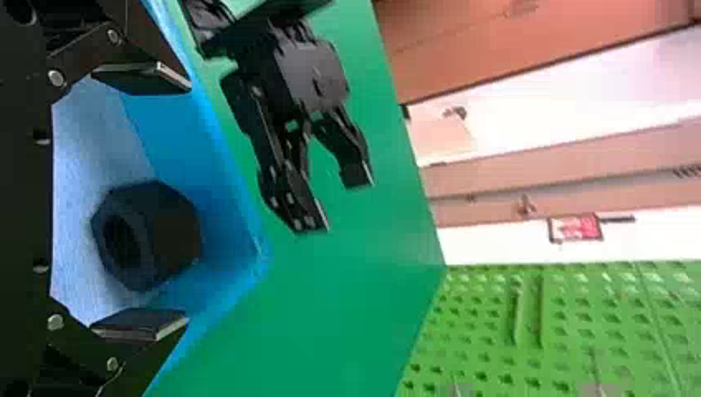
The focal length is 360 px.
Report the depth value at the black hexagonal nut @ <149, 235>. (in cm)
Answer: The distance from the camera to the black hexagonal nut @ <149, 235> is 31.2 centimeters.
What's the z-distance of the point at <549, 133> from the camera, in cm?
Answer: Measured from the camera, the point at <549, 133> is 237.0 centimeters away.
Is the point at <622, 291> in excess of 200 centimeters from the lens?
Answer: No.
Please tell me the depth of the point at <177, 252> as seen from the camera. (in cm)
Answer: Relative to the camera, the point at <177, 252> sits at a depth of 34.0 centimeters.
